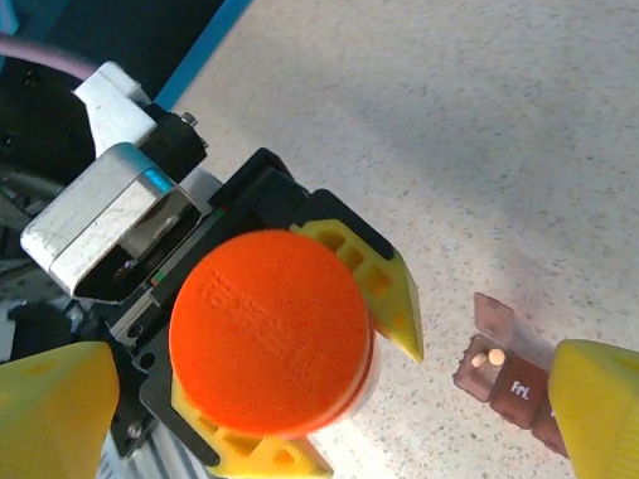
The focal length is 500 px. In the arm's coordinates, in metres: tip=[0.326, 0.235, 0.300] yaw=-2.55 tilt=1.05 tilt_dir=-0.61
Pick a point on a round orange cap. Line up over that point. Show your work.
Round orange cap: pixel (270, 334)
Where the gripper would land: (575, 414)
Error right in the image: about -0.025 m
Error up in the image: about 0.011 m
Image right, in the arm's axes = (cos(yaw), sin(yaw)) = (cos(-2.55), sin(-2.55)) = (-0.830, -0.558)
Image up, in the arm's axes = (-sin(yaw), cos(yaw)) = (0.558, -0.830)
Move = error right * image right + error up * image up = -0.025 * (-0.830, -0.558) + 0.011 * (0.558, -0.830) = (0.027, 0.005) m
Goal = tip + move = (0.326, 0.235) + (0.027, 0.005) = (0.353, 0.240) m
Distance to move = sqrt(0.027^2 + 0.005^2) = 0.027 m
Already lined up (within 0.02 m)? 0.027 >= 0.02, so no
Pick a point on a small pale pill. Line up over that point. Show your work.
Small pale pill: pixel (497, 354)
Where the gripper would land: (575, 414)
Error right in the image: about -0.038 m
Error up in the image: about 0.037 m
Image right, in the arm's axes = (cos(yaw), sin(yaw)) = (cos(-2.55), sin(-2.55)) = (-0.830, -0.558)
Image up, in the arm's axes = (-sin(yaw), cos(yaw)) = (0.558, -0.830)
Move = error right * image right + error up * image up = -0.038 * (-0.830, -0.558) + 0.037 * (0.558, -0.830) = (0.052, -0.010) m
Goal = tip + move = (0.326, 0.235) + (0.052, -0.010) = (0.378, 0.225) m
Distance to move = sqrt(0.052^2 + (-0.010)^2) = 0.053 m
Already lined up (within 0.02 m)? 0.053 >= 0.02, so no
